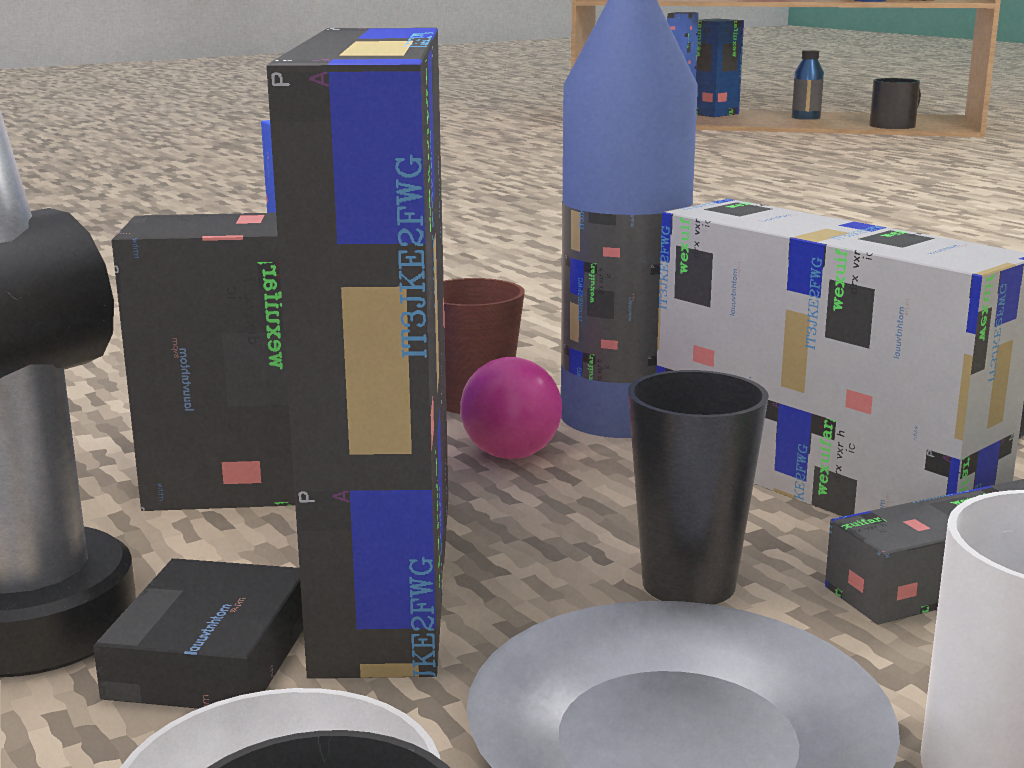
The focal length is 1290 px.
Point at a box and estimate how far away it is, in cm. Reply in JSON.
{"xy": [201, 634], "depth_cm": 57.9}
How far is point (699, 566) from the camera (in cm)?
64.9
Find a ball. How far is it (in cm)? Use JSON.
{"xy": [511, 407], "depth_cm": 80.8}
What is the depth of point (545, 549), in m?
0.722
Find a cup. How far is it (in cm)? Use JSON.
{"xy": [694, 479], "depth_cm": 62.9}
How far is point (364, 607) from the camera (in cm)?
58.5
